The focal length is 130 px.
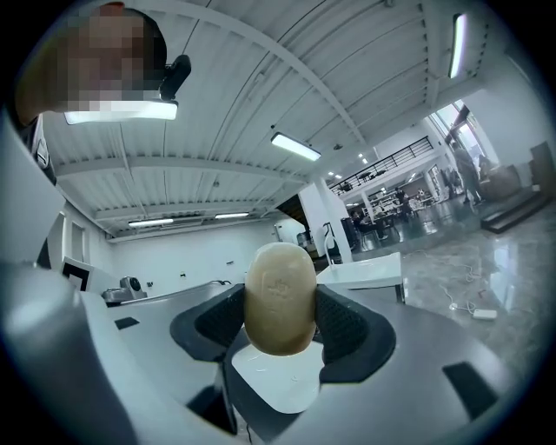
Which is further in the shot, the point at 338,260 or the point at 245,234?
the point at 245,234

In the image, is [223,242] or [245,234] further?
[245,234]

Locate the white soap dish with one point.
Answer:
[273, 382]

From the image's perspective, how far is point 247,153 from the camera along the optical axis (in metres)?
2.191

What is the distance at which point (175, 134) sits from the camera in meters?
1.266

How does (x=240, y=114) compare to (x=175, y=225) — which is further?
(x=175, y=225)

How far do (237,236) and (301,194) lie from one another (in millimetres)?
3112

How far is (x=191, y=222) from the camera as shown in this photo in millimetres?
3984

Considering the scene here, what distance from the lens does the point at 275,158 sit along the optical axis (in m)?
2.604

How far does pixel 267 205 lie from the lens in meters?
4.889

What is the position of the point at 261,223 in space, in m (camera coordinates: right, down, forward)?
(-0.827, 0.088, 6.123)

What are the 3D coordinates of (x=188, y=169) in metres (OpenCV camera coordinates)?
(-1.448, -0.855, 1.797)

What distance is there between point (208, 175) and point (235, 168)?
604 mm

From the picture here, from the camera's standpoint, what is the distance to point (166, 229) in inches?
137.02

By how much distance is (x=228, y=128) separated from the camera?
1550mm

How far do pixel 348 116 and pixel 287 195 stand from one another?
9.854 ft

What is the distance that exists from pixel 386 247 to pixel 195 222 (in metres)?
5.762

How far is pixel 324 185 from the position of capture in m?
3.532
